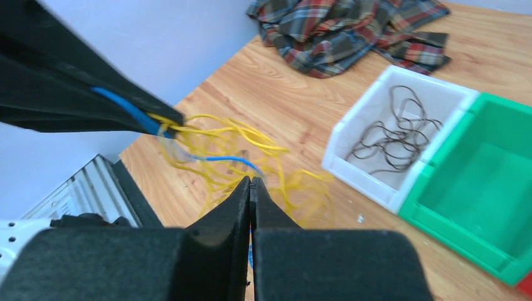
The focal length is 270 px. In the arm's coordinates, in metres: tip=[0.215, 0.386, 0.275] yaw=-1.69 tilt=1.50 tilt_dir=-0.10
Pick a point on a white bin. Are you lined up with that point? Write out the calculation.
White bin: pixel (448, 98)
Going straight down, the gripper lands at: (319, 277)
Offset right in the picture ≈ 0.205 m
Offset up in the picture ≈ 0.195 m
Picture right, in the arm's axes = (cos(yaw), sin(yaw)) = (cos(-1.69), sin(-1.69)) = (-0.119, -0.993)
Picture up, in the arm's axes = (-sin(yaw), cos(yaw)) = (0.993, -0.119)
Move = offset right × picture right + offset up × picture up = 0.205 × (-0.119, -0.993) + 0.195 × (0.993, -0.119) = (0.169, -0.227) m
New position = tip + move = (0.215, 0.386) + (0.169, -0.227) = (0.384, 0.159) m
Length of the move = √(0.169² + (-0.227)²) = 0.283 m
Lined up (within 0.02 m)? 0.283 ≥ 0.02, so no
